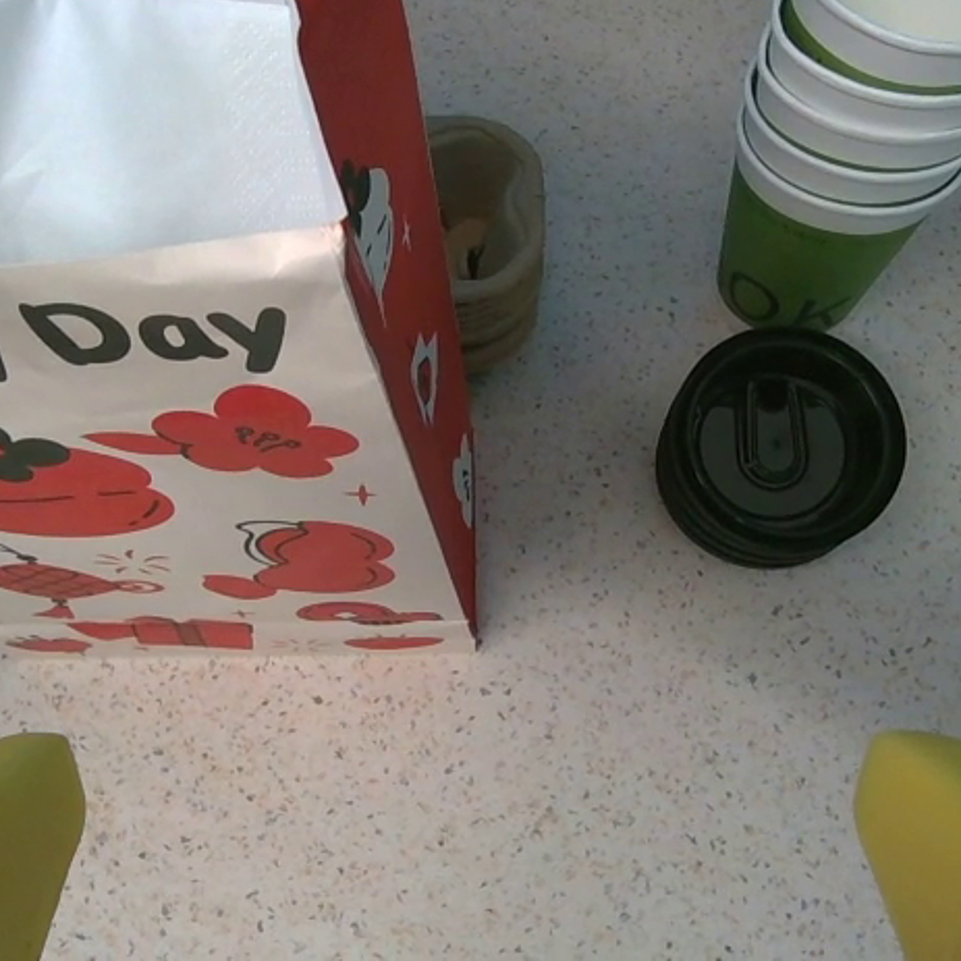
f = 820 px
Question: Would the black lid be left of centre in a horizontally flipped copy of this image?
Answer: yes

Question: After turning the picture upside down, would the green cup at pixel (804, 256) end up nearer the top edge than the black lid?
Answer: no

